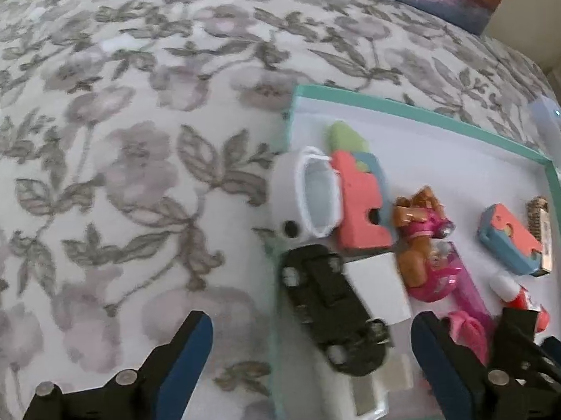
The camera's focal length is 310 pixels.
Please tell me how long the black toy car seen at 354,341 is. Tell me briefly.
Approximately 2.9 inches.
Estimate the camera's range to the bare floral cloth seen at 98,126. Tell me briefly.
The bare floral cloth seen at 98,126 sits about 7.6 inches away.
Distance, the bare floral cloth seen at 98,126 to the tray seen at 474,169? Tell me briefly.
Somewhere around 12.9 inches.
